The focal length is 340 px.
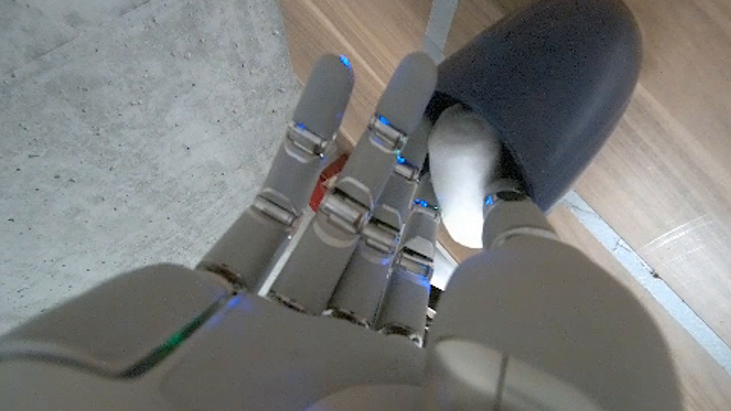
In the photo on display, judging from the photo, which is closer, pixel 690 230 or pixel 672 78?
pixel 672 78

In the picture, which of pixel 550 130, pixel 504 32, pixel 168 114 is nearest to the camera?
pixel 550 130

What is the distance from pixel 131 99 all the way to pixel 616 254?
1.644 ft

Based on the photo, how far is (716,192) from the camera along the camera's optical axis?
15.8cm

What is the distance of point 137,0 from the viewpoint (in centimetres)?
35.6

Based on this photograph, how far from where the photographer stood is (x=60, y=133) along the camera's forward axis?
0.39 m

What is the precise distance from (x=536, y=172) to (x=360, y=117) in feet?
1.16

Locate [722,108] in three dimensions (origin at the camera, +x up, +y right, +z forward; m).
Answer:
(0.041, 0.163, 0.140)

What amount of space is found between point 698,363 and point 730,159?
17.2 cm

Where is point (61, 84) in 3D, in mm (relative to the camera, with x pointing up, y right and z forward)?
(101, -280, 362)

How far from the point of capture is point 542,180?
0.390ft

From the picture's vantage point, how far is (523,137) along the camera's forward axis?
117 millimetres

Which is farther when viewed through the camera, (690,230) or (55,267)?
(55,267)

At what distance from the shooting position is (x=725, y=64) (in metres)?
0.13

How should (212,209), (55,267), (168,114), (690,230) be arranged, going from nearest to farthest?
1. (690,230)
2. (168,114)
3. (55,267)
4. (212,209)

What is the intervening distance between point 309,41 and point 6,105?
0.935 ft

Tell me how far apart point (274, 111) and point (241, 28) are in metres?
0.16

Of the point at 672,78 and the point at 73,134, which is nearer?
the point at 672,78

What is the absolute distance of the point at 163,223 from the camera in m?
0.61

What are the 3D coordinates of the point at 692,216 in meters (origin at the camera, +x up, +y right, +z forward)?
(-0.006, 0.188, 0.174)

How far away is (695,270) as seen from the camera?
188 millimetres

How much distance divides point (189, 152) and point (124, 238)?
6.73 inches

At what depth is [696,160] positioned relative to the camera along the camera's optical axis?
0.522ft
